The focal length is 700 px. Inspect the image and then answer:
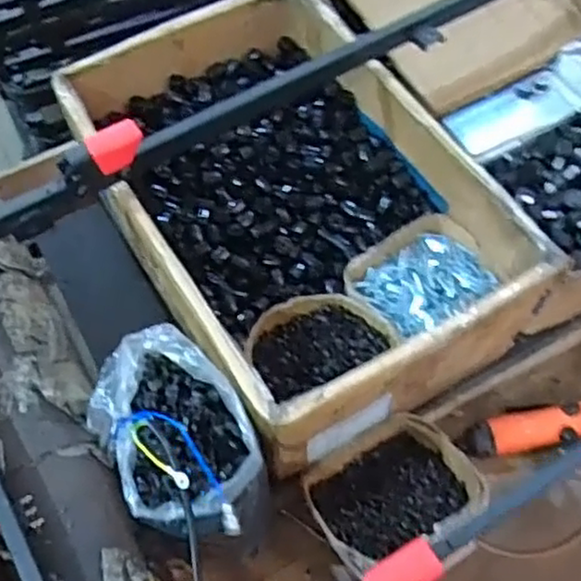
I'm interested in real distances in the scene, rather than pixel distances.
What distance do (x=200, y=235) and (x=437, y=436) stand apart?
36.5cm

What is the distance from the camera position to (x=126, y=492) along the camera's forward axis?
58.7 centimetres

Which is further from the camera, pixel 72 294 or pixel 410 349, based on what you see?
pixel 72 294

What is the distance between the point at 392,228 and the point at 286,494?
35.2 centimetres

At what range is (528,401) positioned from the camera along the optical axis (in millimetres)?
874

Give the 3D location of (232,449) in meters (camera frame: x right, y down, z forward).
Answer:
(-0.051, 0.140, 0.605)

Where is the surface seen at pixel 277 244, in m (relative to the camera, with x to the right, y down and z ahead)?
(-0.017, -0.057, 0.878)

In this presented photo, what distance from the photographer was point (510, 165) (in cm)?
88.9

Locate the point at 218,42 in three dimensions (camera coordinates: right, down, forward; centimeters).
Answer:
(-9.5, -32.3, 92.2)

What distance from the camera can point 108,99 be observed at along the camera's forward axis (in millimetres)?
882

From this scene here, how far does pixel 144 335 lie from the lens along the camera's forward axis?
0.666 m

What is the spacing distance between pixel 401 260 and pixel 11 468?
1.627 ft

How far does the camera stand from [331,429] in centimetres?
68.1

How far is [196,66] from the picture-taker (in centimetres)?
92.7

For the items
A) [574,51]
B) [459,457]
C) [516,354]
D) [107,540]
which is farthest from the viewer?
[574,51]

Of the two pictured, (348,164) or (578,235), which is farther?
(348,164)

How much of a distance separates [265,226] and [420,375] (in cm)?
30.4

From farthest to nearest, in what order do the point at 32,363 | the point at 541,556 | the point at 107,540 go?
the point at 541,556, the point at 32,363, the point at 107,540

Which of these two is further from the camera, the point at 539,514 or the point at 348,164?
the point at 539,514

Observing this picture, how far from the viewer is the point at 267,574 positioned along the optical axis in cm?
74.9

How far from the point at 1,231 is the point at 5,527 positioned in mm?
297

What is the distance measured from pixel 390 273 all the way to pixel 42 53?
968mm

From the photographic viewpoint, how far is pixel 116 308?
0.889m
